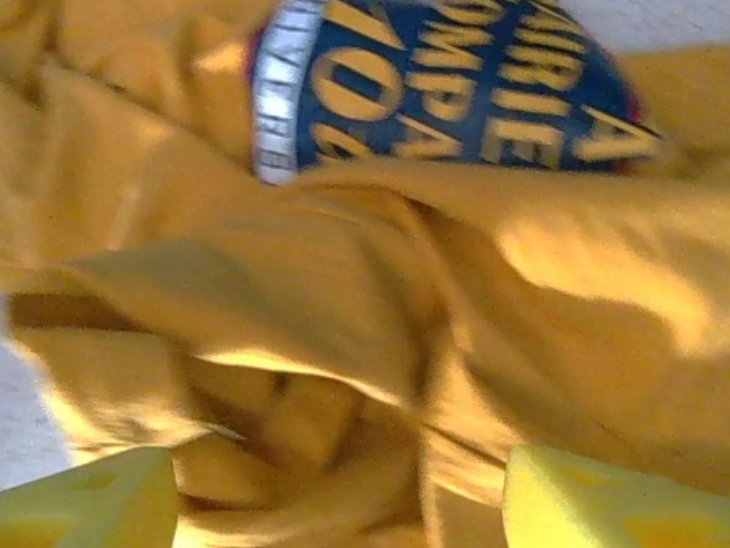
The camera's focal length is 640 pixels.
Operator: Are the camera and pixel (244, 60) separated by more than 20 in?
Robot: no
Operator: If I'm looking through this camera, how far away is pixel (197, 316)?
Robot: about 6.9 in
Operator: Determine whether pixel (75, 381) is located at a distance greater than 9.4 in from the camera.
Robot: no
